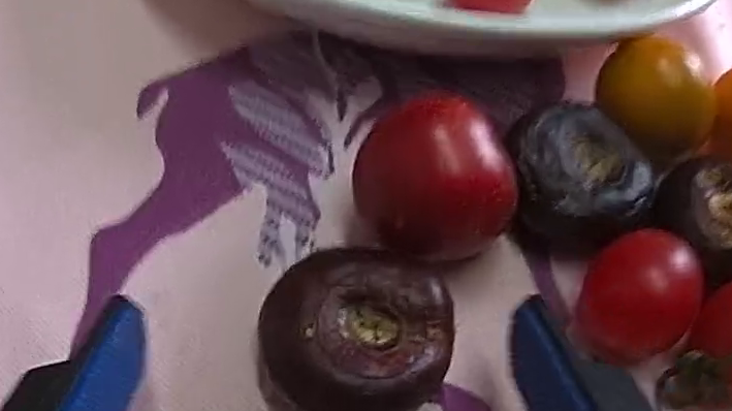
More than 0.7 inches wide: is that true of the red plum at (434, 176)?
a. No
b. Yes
b.

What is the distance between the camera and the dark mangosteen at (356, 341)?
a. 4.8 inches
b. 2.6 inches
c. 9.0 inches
a.

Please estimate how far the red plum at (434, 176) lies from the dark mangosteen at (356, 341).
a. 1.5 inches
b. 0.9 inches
a.

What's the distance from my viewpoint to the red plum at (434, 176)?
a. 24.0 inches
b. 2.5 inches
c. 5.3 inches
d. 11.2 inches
c.

